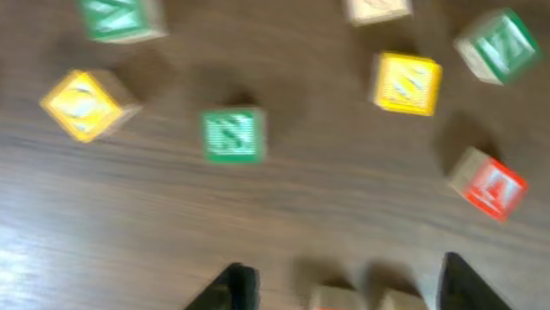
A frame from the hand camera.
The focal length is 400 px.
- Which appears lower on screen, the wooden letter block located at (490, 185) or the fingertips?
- The fingertips.
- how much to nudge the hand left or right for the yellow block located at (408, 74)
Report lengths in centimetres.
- Right: 4.4 cm.
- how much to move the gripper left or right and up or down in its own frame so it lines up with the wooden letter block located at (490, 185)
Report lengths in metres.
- Right: 0.098 m; down: 0.061 m.
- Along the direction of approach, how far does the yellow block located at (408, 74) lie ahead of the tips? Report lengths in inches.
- 6.1 in.
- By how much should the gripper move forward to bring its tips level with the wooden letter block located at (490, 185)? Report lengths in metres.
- 0.139 m.
